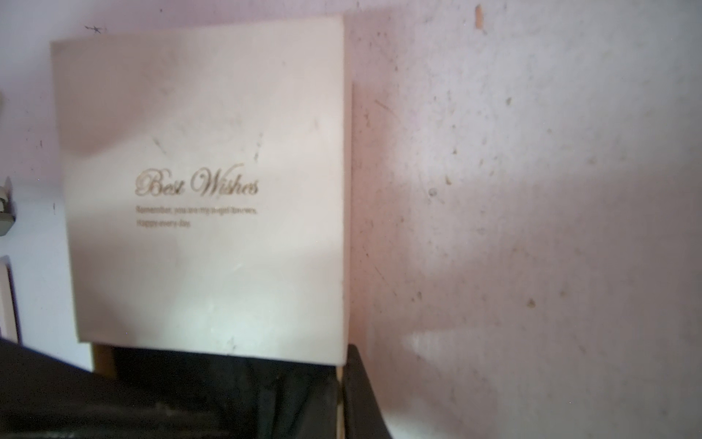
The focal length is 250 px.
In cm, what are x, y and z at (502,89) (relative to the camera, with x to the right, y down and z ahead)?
(5.3, -3.9, 8.0)

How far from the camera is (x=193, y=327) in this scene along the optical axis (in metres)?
0.09

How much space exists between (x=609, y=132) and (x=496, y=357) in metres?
0.07

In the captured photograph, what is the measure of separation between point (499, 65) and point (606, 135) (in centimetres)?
3.6

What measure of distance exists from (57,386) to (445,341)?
0.12 m

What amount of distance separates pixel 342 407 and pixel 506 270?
0.07 meters

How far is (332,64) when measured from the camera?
7.3 centimetres

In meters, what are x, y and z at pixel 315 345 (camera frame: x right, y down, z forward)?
(-0.008, 0.039, 0.081)

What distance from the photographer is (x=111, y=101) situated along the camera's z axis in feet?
0.27

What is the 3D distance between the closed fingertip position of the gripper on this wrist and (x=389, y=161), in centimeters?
7.4

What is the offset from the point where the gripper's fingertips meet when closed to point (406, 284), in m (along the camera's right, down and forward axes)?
(0.025, -0.026, 0.003)

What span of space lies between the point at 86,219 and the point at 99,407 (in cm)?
5.7

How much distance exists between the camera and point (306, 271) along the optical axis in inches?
3.13

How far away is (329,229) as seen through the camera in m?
0.08

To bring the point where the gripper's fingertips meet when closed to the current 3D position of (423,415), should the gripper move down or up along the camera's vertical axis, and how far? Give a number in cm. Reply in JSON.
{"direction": "down", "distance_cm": 2.2}

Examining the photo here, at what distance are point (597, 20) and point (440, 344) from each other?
0.11 metres

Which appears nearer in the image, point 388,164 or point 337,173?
point 337,173

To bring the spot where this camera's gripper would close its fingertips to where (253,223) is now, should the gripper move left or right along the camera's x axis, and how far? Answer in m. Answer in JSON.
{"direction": "left", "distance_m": 0.029}

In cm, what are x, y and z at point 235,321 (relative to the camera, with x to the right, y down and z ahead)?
(-3.6, 3.3, 8.4)

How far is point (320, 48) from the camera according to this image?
2.89 inches

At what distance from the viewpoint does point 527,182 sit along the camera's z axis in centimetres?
7.9

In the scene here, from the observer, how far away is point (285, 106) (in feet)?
0.25

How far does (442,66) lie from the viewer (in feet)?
0.28
